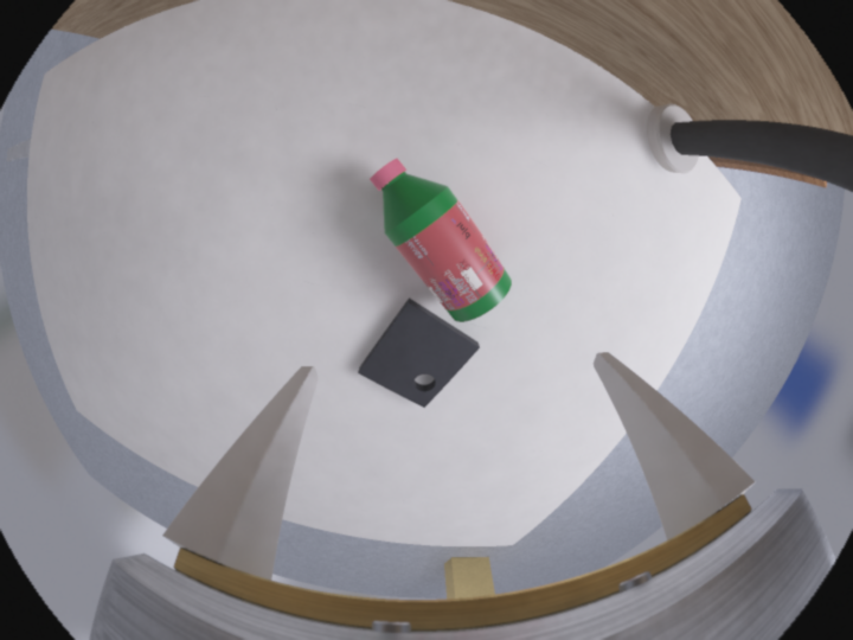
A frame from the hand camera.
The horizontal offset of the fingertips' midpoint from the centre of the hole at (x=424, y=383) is 159 mm.
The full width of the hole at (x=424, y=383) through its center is 26 mm.
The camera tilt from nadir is 26°.
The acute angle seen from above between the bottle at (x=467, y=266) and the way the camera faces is 32°.
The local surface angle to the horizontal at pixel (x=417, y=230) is 13°.
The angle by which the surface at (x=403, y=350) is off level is 0°.
